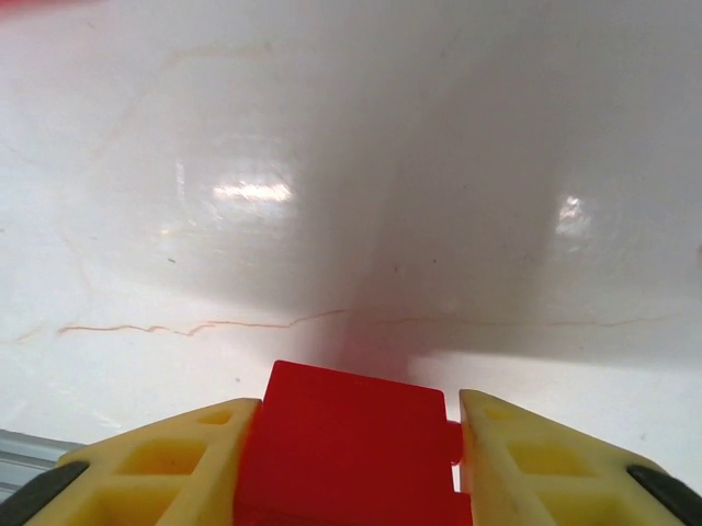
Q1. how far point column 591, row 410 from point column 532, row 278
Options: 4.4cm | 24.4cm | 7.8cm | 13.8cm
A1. 4.4cm

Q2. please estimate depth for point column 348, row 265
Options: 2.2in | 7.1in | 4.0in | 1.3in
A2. 4.0in

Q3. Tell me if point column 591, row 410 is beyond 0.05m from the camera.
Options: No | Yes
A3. Yes

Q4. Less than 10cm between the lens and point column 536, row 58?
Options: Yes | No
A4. Yes

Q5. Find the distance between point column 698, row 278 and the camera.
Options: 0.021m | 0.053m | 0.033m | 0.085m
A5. 0.085m

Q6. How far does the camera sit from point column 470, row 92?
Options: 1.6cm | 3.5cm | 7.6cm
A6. 7.6cm

